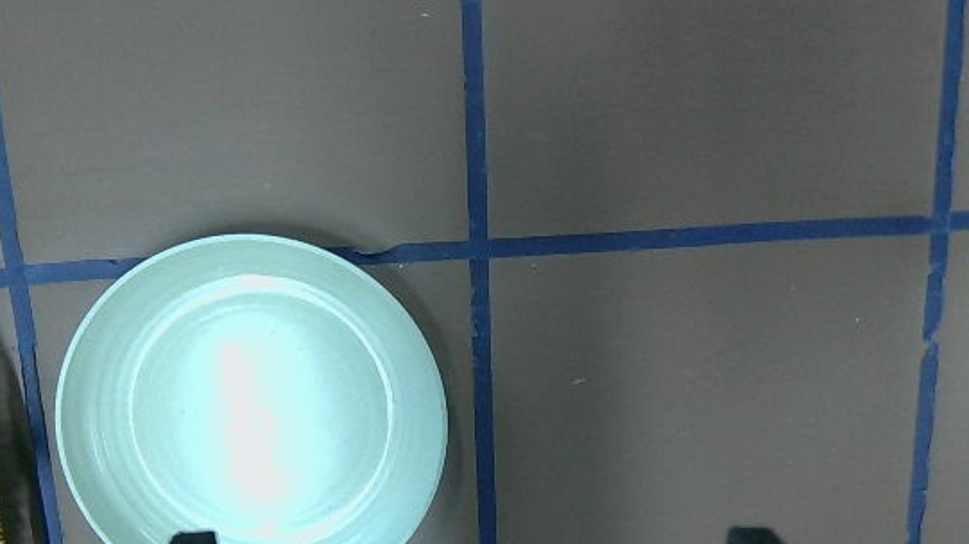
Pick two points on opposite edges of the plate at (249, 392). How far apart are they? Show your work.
Physical size ≈ 19.6 cm
Edge pixels: (66, 352), (435, 485)
Apparent size = √((435 − 66)² + (485 − 352)²) = 392 px
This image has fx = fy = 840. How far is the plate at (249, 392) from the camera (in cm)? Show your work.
Depth = focal length × physical size ÷ apparent size = 840 × 19.6 ÷ 392 = 42.0 cm
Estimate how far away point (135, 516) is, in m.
0.439
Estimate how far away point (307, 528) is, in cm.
44.9
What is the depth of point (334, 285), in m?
0.415
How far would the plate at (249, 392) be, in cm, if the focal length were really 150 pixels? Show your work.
Depth = focal length × physical size ÷ apparent size = 150 × 19.6 ÷ 392 = 7.5 cm
